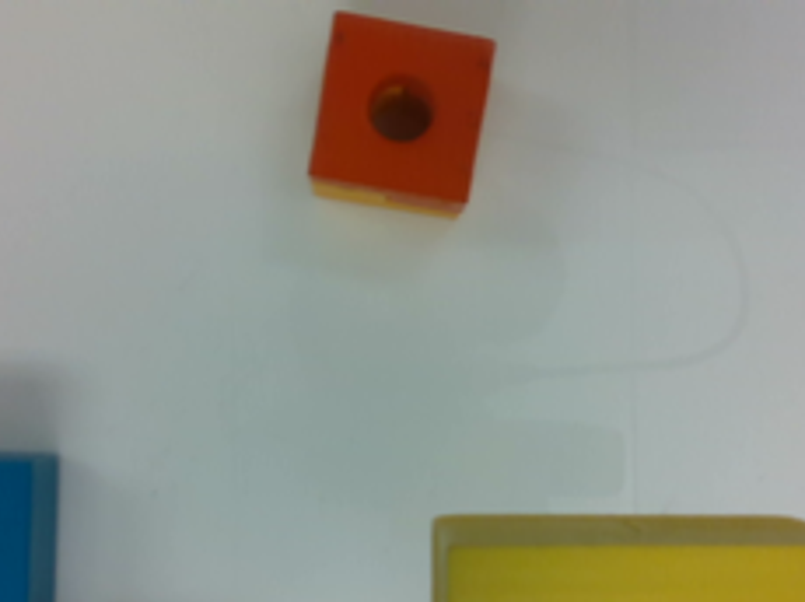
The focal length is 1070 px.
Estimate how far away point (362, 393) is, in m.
0.296
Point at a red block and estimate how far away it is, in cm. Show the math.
Position in the image: (404, 96)
Opposite edges: (323, 102), (482, 129)
Size in pixels = sqrt((482 - 323)^2 + (129 - 102)^2) = 161 px
True size ≈ 3.9 cm
Depth = focal length * true size / size in pixels = 1070 * 3.9 / 161 = 25.9 cm
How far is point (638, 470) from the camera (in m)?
0.298
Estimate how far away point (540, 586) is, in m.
0.121
